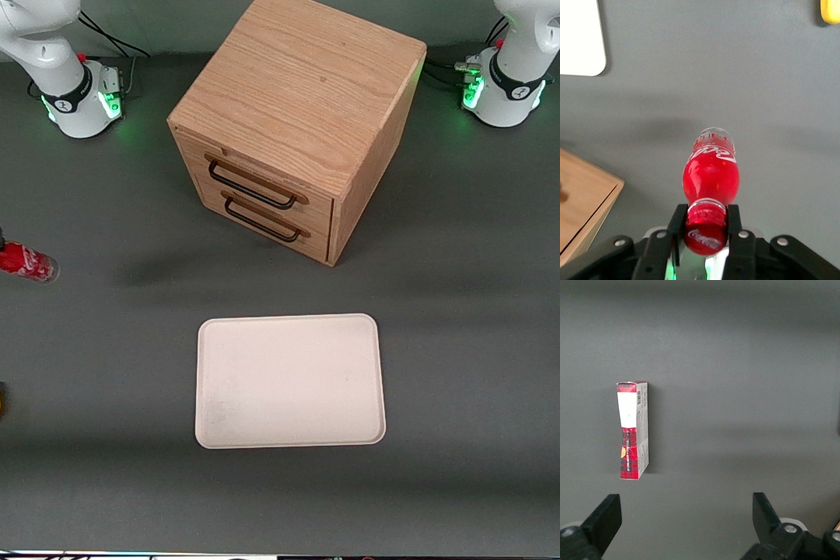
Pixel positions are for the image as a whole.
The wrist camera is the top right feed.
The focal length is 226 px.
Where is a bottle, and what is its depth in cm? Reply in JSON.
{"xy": [710, 173], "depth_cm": 16.1}
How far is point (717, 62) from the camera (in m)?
0.462
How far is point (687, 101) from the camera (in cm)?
49.8
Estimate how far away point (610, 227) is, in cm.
65.8
